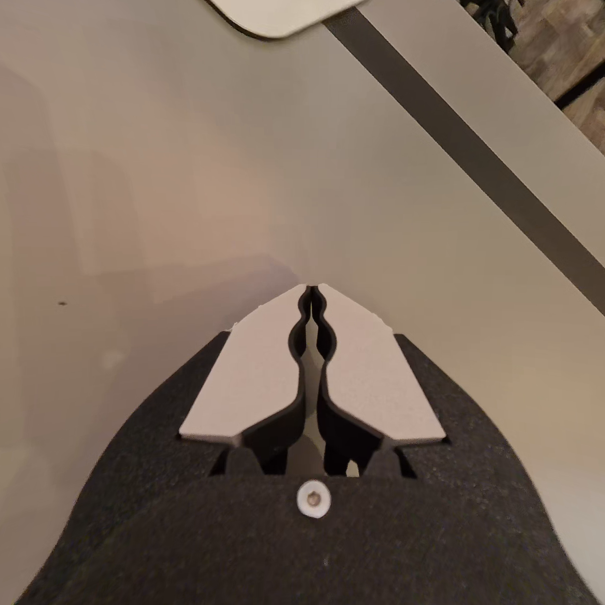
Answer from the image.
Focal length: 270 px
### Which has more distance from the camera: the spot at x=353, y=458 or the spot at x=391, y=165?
spot at x=391, y=165

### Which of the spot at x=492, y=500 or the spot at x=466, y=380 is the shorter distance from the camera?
spot at x=492, y=500

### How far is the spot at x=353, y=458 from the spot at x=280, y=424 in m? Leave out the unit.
0.022

